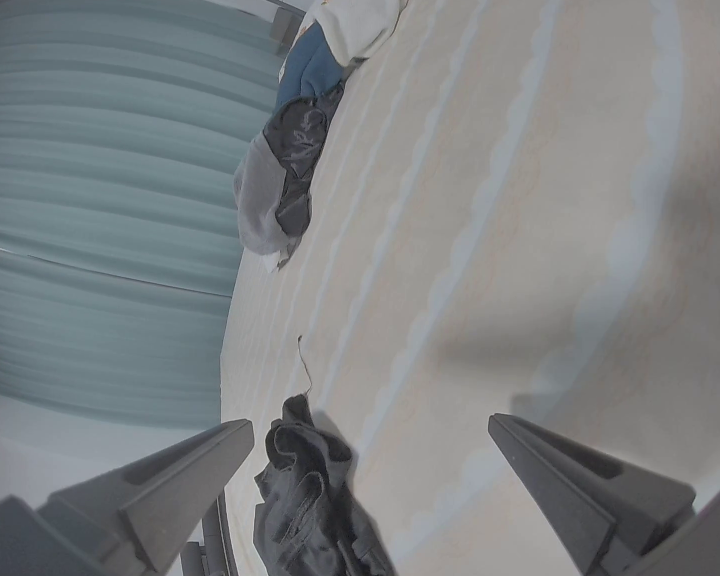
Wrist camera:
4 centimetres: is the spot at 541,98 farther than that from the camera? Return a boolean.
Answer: True
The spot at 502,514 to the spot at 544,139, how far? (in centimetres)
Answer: 17.5 centimetres
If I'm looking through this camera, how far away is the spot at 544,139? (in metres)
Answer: 0.099 metres
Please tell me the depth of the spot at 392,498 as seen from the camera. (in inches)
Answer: 5.4 inches
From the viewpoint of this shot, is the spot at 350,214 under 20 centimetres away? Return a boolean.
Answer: False
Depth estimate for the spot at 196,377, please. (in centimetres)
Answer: 187.3 centimetres
